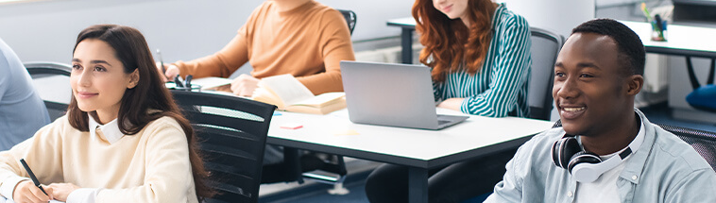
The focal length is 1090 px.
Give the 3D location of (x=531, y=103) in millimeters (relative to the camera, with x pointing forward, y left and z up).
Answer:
(3660, -581, -6)

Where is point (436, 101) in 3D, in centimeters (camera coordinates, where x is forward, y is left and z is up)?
(374, -27, 0)

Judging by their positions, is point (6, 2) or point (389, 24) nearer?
point (6, 2)

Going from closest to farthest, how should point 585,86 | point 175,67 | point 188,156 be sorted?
point 585,86 < point 188,156 < point 175,67

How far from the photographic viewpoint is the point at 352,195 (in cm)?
493

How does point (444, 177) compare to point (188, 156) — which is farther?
point (444, 177)

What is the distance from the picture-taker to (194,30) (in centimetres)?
478

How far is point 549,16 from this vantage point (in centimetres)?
493

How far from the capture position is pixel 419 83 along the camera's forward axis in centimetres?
310

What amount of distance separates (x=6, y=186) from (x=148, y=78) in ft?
1.28

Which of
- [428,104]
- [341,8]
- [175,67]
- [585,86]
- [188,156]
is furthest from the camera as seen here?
[341,8]

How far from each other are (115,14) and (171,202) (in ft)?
7.97

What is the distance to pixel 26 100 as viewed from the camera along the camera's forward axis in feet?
9.99

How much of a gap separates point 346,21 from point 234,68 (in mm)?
489

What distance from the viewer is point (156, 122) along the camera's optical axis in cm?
242

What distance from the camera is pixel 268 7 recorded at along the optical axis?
433 cm

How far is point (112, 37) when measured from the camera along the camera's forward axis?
8.05ft

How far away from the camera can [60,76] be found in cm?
355

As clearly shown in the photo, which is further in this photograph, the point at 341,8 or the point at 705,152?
the point at 341,8

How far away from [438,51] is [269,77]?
0.58 metres

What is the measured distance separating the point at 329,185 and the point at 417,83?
208cm

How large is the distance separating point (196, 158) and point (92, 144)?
0.88ft

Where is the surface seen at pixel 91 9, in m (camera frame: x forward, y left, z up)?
(4.45, 1.09, 0.37)
